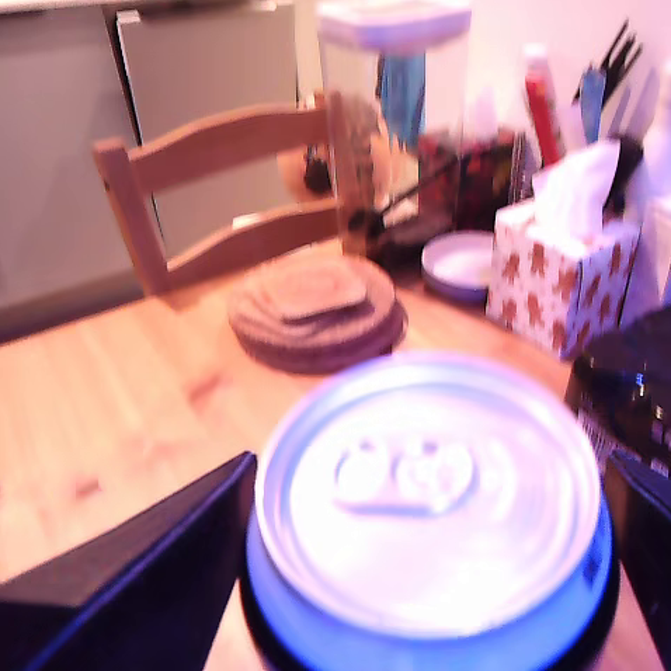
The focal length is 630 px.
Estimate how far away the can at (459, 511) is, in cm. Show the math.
Actual size ≈ 5.5 cm
Edge pixels: (254, 513), (605, 510)
Size in pixels = sqrt((605 - 254)^2 + (513 - 510)^2) = 351 px
Depth = focal length * actual size / size in pixels = 630 * 5.5 / 351 = 9.9 cm
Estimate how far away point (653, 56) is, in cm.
66.1
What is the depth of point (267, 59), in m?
1.89
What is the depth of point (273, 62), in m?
1.90
